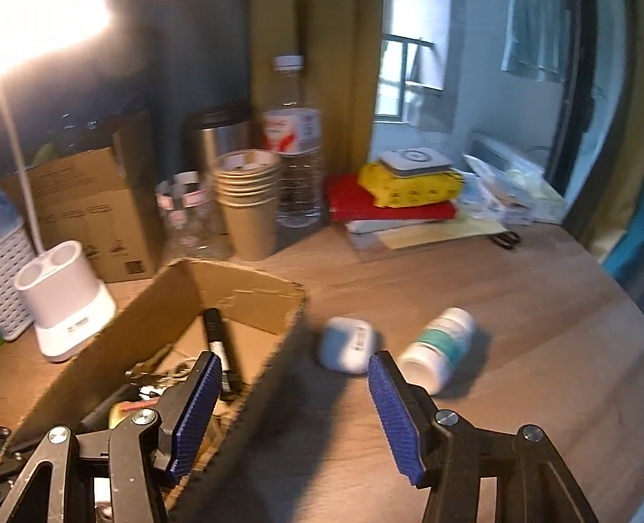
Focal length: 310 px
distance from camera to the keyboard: not in view
can see the white bottle: yes
